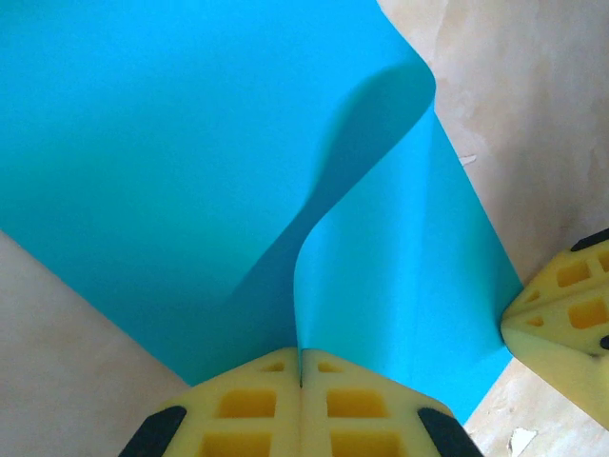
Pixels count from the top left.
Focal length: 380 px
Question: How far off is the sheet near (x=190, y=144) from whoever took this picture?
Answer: 0.079 m

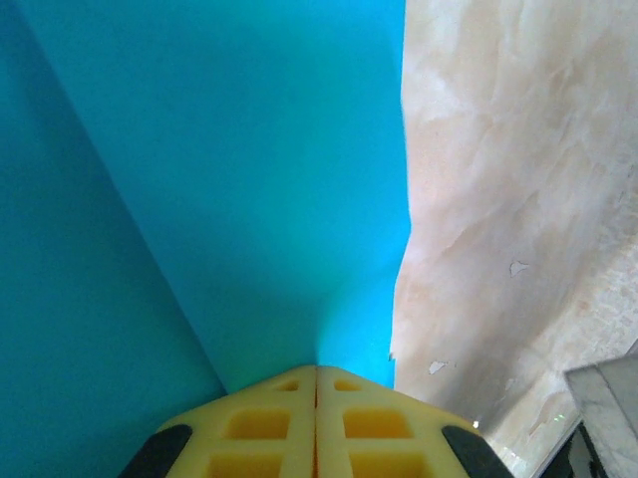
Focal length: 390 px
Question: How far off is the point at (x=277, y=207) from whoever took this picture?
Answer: 0.070 m

